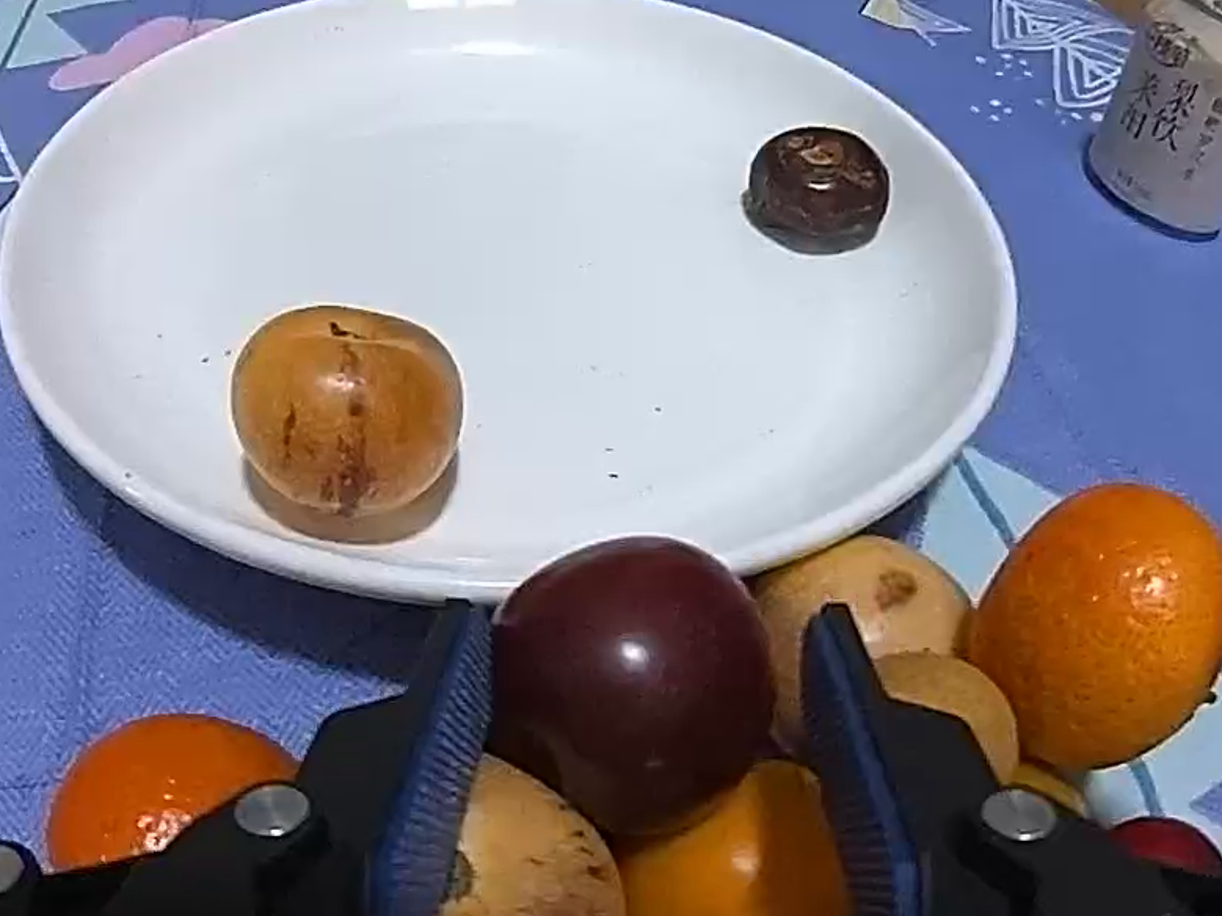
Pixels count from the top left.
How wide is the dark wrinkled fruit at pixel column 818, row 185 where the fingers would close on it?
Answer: 4.1 centimetres
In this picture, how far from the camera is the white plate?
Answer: 28.4 centimetres
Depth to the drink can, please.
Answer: 28.8 centimetres
